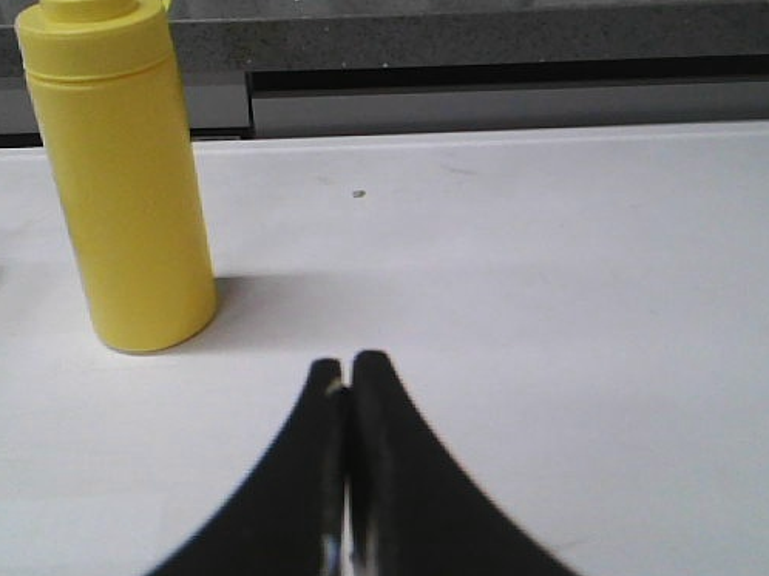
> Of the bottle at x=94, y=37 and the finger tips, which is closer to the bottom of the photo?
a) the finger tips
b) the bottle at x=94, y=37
a) the finger tips
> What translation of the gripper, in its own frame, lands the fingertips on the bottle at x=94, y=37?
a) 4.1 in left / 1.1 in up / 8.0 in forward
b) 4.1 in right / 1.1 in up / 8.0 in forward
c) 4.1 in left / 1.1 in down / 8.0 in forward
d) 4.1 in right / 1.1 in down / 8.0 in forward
a) 4.1 in left / 1.1 in up / 8.0 in forward
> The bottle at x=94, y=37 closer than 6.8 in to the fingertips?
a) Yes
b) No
b) No
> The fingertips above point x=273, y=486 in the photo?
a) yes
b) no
a) yes
